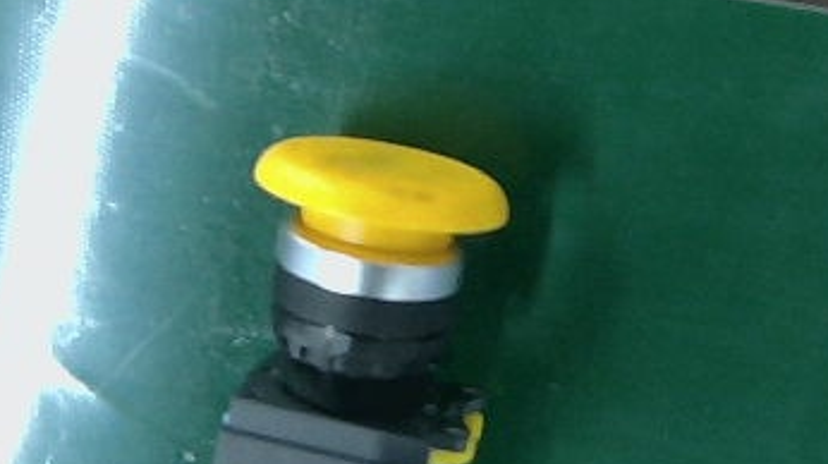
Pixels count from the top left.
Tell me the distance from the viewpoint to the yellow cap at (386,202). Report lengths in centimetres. 16.3 cm
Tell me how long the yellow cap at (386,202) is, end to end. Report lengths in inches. 1.5 in
